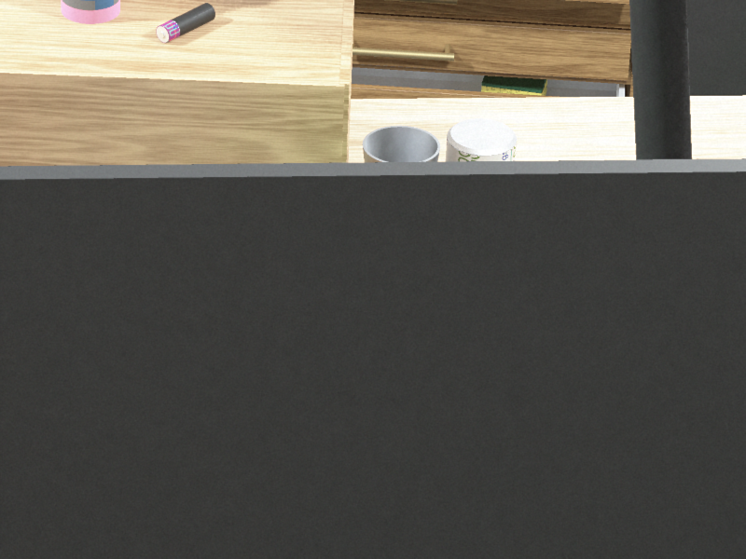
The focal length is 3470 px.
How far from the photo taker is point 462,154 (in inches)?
142.77

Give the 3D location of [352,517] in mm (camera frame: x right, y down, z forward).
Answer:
(-17, 199, 2890)

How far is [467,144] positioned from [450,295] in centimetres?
86.5

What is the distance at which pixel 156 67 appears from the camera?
329.7cm

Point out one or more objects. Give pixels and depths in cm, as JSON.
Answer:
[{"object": "battery", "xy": [186, 22], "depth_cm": 334.2}]

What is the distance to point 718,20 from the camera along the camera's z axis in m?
5.412

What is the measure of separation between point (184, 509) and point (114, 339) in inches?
7.06

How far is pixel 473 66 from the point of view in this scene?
485.6 cm

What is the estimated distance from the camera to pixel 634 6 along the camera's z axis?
10.323 feet

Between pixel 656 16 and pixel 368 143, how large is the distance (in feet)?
1.935

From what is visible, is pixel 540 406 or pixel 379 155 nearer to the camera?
pixel 540 406

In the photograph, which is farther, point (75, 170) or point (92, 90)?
point (92, 90)

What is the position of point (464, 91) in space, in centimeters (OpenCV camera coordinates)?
(12.8, -26.2, 484.0)

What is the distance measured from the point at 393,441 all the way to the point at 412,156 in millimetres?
876

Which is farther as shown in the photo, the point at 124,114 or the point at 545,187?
the point at 124,114

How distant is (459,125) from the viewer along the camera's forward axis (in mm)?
3662

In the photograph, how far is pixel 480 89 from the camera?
4994 millimetres

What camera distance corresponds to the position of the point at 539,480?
288.4 centimetres
